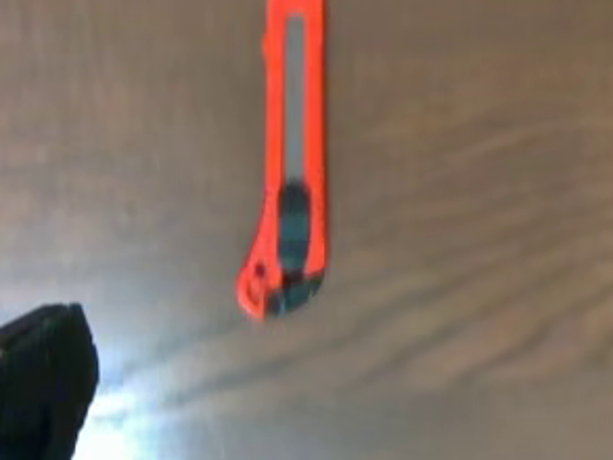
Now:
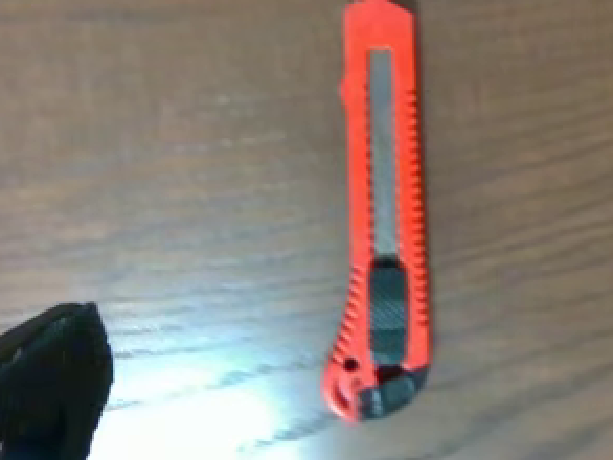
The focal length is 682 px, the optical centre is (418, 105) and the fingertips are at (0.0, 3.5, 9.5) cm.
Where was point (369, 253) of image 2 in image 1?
[279, 180]
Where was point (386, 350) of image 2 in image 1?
[290, 258]
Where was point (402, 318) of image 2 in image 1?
[305, 233]
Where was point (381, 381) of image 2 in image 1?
[286, 284]
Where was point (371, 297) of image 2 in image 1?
[279, 216]
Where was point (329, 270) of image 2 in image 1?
[245, 193]
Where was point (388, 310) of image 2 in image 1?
[293, 226]
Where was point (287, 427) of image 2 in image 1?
[203, 324]
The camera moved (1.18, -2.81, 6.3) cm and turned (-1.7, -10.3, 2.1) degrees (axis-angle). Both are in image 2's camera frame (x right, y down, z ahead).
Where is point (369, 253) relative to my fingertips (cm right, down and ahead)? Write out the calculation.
Match in image 1: (279, 180)
Lens distortion: small
With the camera's turn undone = (279, 180) rotated by (1.7, 10.3, -2.1) degrees = (406, 161)
Parallax in y = 161 - 253 = -92 px
Pixels from centre = 161 - 105 = 56 px
Depth = (focal length * move down - pixels from centre * move ahead) / parallax = (682 * (-2.81) - 56 * 6.3) / (-92) = (-1916.42 - 352.8) / (-92) = -2269.22 / (-92) = 24.7 cm
Right of the camera = (x - centre x) * depth / focal length = (369 - 418) * 24.7 / 682 = -1.8 cm
Down from the camera = (y - centre y) * depth / focal length = (253 - 105) * 24.7 / 682 = 5.4 cm
From the fingertips = (right, down, depth) - fingertips = (-1.8, 5.4, 24.7) - (0.0, 3.5, 9.5) = (-1.8, 1.9, 15.2) cm
Is that point where the fingertips would close? no
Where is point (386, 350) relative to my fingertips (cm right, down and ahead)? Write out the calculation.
Match in image 1: (290, 258)
Lens distortion: small
With the camera's turn undone = (290, 258) rotated by (1.7, 10.3, -2.1) degrees = (420, 237)
Parallax in y = 237 - 350 = -113 px
Pixels from centre = 237 - 105 = 132 px
Depth = (focal length * move down - pixels from centre * move ahead) / parallax = (682 * (-2.81) - 132 * 6.3) / (-113) = (-1916.42 - 831.6) / (-113) = -2748.02 / (-113) = 24.3 cm
Right of the camera = (x - centre x) * depth / focal length = (386 - 418) * 24.3 / 682 = -1.1 cm
Down from the camera = (y - centre y) * depth / focal length = (350 - 105) * 24.3 / 682 = 8.7 cm
From the fingertips = (right, down, depth) - fingertips = (-1.1, 8.7, 24.3) - (0.0, 3.5, 9.5) = (-1.1, 5.2, 14.8) cm
Is that point where the fingertips would close? no
